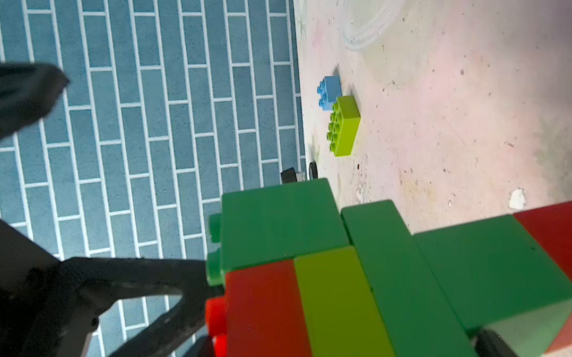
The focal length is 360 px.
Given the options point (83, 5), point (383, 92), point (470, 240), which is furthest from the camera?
point (83, 5)

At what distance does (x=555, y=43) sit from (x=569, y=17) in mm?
10

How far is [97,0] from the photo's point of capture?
701 mm

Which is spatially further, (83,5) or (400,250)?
(83,5)

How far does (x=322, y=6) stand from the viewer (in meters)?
0.442

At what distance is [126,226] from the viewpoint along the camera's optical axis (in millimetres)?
775

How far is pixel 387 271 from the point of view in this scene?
0.093 m

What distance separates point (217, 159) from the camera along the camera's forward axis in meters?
0.776

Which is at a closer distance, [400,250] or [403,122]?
[400,250]

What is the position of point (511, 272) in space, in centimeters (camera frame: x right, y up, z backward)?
(6.5, -2.5, -9.7)

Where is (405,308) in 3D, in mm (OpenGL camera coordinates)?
(29, -29, -86)

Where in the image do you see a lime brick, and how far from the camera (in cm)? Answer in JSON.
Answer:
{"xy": [344, 126], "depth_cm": 36.9}

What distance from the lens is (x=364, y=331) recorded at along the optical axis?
3.24 inches

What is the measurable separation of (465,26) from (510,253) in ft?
0.420

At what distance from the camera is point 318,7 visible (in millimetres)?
471

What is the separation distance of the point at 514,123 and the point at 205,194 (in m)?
0.689

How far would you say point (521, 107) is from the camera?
146 millimetres

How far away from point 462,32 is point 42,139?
0.764m
